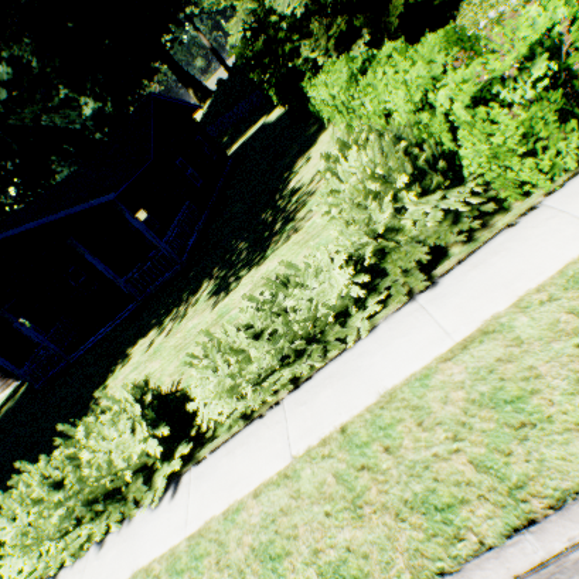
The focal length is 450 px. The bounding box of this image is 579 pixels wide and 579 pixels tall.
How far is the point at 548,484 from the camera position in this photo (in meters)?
3.18

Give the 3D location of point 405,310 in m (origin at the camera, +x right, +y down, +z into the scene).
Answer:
(1.45, 0.28, 5.73)

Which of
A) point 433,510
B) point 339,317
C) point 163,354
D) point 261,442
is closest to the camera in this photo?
point 433,510

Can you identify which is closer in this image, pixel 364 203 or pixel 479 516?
pixel 479 516

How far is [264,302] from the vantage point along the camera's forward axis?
650cm

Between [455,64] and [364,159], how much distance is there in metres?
6.38

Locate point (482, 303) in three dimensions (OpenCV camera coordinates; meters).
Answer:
(2.05, 0.16, 4.91)

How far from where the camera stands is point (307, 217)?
11290 mm

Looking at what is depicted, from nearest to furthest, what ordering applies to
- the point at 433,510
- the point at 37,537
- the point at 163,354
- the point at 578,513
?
the point at 578,513 → the point at 433,510 → the point at 37,537 → the point at 163,354

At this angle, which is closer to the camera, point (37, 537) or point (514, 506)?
point (514, 506)

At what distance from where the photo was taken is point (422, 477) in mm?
3871

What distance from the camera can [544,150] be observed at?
17.9ft

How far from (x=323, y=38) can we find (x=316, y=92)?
1.73 meters

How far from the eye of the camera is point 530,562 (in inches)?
117

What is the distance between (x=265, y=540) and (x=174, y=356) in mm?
6846

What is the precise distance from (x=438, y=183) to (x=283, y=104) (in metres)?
23.2

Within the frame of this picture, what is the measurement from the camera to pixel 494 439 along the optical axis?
12.1 ft

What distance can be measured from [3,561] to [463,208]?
9096 millimetres

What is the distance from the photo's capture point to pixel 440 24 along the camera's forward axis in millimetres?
15536

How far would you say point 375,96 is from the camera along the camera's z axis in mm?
8440

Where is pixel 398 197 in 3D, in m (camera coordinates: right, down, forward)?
(1.44, -1.21, 6.14)

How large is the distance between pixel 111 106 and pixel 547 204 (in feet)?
101

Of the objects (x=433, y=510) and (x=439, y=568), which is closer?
(x=439, y=568)
